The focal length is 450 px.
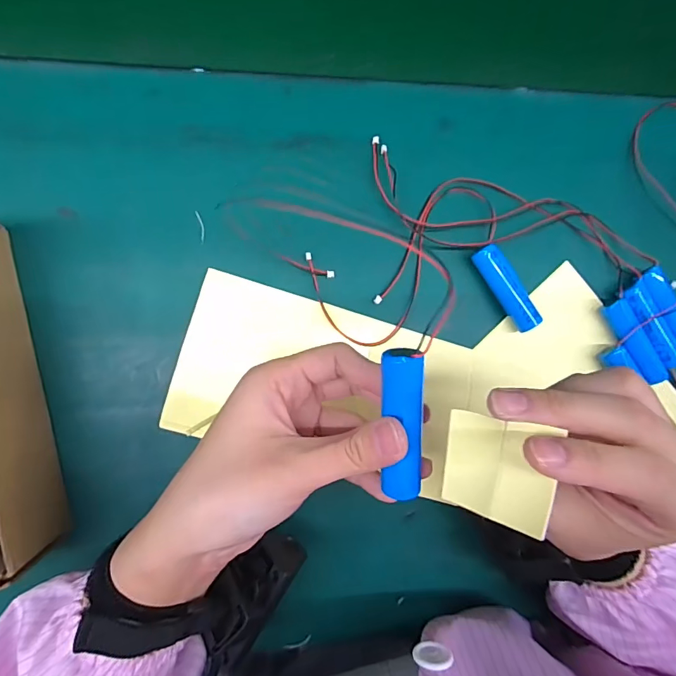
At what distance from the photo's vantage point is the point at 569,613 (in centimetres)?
27.0

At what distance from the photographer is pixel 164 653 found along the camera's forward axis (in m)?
0.228

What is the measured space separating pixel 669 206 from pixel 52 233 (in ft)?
1.421

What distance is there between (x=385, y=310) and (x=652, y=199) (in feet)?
0.736

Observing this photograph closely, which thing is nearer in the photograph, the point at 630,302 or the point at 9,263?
the point at 9,263

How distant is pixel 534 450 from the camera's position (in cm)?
14.8

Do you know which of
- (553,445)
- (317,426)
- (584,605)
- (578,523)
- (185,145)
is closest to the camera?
(553,445)

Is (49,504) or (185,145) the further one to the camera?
(185,145)

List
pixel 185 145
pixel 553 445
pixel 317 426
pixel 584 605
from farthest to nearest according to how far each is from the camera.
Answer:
1. pixel 185 145
2. pixel 584 605
3. pixel 317 426
4. pixel 553 445

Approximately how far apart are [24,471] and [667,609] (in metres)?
0.355

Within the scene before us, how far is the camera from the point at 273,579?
0.241 metres

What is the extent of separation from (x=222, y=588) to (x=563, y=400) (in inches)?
7.55

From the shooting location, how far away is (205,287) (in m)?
0.535

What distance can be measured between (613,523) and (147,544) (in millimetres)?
200

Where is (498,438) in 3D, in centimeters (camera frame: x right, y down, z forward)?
(6.1, 3.8, 17.1)

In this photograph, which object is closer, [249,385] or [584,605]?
[249,385]

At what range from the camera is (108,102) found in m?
0.298

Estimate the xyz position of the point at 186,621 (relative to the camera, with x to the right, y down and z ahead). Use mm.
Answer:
(-74, 138, 218)

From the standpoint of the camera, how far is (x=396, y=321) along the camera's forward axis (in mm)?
316

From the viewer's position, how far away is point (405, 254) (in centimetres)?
31.8

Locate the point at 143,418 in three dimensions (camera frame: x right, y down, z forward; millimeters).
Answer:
(-127, 52, 293)

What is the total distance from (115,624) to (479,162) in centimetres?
36.9

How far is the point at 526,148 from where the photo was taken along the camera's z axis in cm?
35.4
